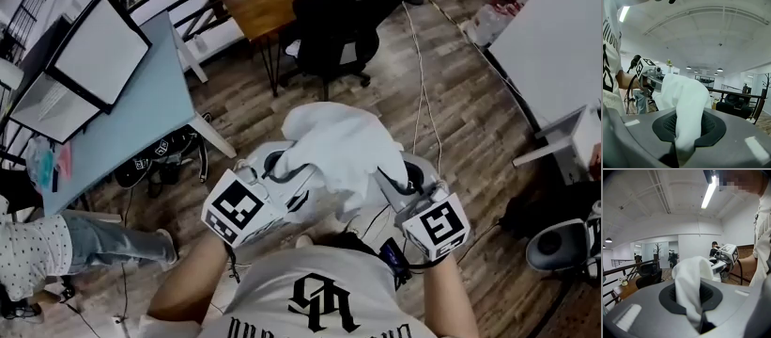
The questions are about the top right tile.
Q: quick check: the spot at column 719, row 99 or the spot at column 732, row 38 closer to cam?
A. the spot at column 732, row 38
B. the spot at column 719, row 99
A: B. the spot at column 719, row 99
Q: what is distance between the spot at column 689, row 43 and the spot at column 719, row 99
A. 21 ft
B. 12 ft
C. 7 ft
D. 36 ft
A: B. 12 ft
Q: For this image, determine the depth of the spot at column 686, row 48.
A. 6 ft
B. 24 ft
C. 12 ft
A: C. 12 ft
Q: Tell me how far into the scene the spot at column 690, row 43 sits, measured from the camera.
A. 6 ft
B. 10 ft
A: B. 10 ft
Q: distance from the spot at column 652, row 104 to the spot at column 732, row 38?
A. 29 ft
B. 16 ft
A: B. 16 ft
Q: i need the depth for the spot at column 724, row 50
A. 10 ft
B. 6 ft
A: A. 10 ft
